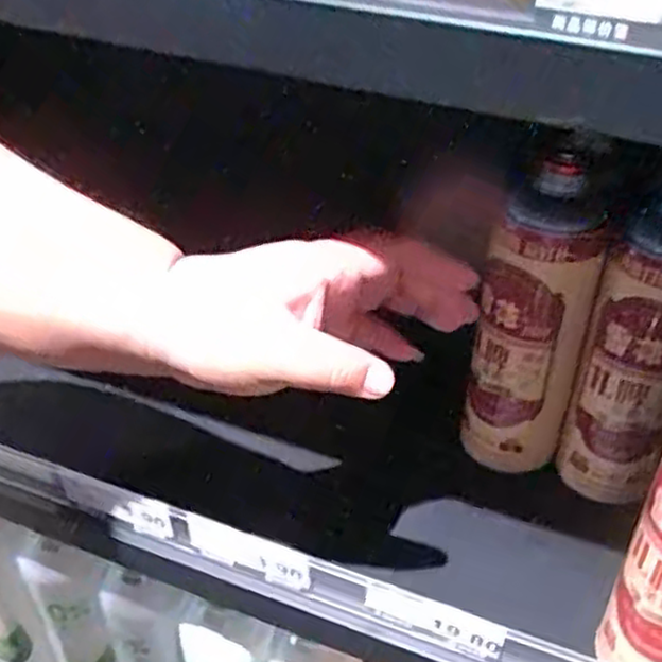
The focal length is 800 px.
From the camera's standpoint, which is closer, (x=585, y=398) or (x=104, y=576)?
(x=585, y=398)

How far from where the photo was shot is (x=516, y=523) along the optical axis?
1.898 ft

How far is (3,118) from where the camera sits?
417 millimetres

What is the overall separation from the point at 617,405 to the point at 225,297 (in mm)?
307

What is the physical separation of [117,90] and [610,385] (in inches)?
14.51

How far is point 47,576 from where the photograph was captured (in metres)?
0.733

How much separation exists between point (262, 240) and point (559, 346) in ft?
0.815

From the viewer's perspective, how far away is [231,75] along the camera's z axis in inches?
13.32

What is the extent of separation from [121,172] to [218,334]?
0.094 metres

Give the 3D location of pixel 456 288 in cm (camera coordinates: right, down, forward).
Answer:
(6.6, -2.2, 41.4)

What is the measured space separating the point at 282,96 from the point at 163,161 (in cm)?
7.9

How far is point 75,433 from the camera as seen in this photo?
0.682 m

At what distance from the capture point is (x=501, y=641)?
1.554 ft

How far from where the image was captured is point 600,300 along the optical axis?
0.518 metres

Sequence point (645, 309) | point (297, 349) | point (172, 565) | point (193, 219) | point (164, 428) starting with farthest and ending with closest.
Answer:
point (164, 428), point (172, 565), point (645, 309), point (193, 219), point (297, 349)

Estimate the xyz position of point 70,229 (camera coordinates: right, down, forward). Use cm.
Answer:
(-13.3, -5.1, 42.5)

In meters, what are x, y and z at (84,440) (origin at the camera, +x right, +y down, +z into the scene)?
(-0.207, 0.094, 0.680)

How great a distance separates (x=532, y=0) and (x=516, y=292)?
0.277 meters

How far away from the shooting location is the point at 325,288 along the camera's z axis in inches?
15.60

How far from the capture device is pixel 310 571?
0.520 metres

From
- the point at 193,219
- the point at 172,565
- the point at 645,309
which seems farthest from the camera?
the point at 172,565

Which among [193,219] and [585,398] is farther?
[585,398]
